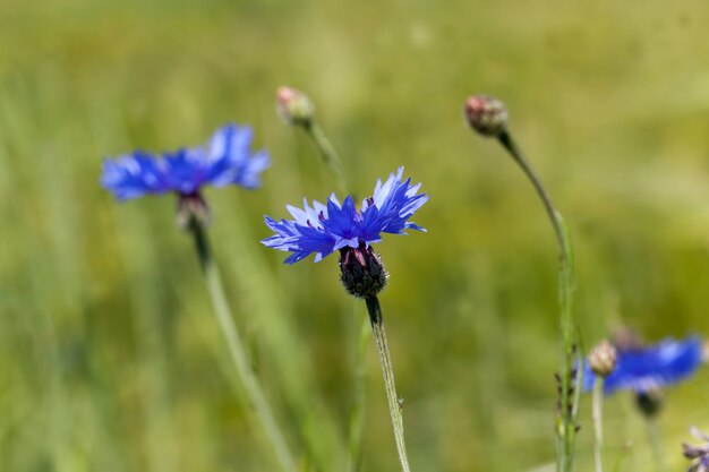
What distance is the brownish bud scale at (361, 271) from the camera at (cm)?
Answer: 33.7 centimeters
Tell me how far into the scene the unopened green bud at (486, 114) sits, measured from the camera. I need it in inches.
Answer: 15.0 inches
